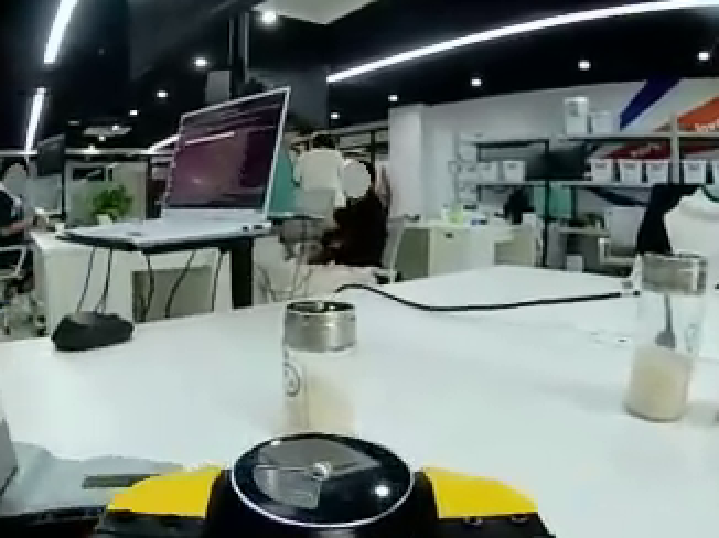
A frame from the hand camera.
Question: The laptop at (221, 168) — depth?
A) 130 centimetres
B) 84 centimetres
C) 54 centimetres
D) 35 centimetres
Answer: B)

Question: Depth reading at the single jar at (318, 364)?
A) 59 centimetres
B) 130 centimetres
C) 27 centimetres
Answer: C)

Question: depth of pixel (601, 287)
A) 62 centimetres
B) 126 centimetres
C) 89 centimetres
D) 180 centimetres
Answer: C)

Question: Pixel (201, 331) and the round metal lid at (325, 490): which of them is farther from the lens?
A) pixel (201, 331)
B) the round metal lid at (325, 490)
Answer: A)

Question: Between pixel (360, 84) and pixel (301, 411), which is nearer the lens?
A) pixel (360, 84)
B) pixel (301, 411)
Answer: B)

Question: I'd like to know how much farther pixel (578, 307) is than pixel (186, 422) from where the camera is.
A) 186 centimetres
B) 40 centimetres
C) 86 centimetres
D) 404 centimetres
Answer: B)

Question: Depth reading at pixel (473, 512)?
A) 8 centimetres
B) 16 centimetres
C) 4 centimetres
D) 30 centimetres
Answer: A)

